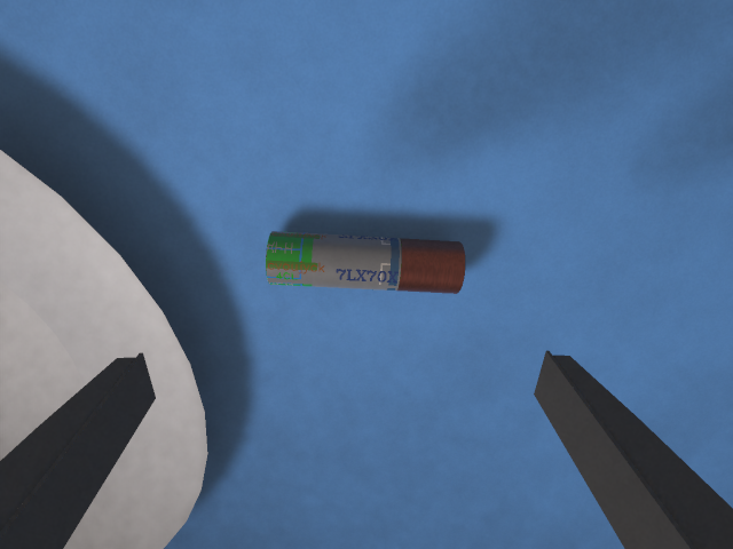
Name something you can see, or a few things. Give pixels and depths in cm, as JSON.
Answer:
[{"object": "battery", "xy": [364, 262], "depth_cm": 12.6}]

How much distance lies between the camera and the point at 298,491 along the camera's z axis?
0.638 feet

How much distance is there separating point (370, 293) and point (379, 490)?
11.1 cm

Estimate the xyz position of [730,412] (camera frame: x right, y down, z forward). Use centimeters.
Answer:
(16.8, 6.4, 18.0)

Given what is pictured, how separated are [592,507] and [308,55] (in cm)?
24.8

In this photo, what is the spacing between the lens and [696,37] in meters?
0.117

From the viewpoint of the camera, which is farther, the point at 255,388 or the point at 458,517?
the point at 458,517

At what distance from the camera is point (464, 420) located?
0.178 metres

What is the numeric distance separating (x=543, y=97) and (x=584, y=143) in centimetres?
2.1

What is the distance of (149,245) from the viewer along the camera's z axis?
14.0 centimetres

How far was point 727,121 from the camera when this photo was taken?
127 mm

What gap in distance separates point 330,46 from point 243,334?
108 mm

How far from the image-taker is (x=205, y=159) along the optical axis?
0.128 metres

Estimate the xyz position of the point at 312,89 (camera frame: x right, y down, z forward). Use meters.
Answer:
(-0.017, -0.057, 0.121)

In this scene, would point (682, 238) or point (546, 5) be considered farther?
point (682, 238)

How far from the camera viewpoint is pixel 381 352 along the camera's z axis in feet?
0.530

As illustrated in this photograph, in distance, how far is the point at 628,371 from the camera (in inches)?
6.63

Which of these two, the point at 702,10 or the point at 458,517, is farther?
the point at 458,517
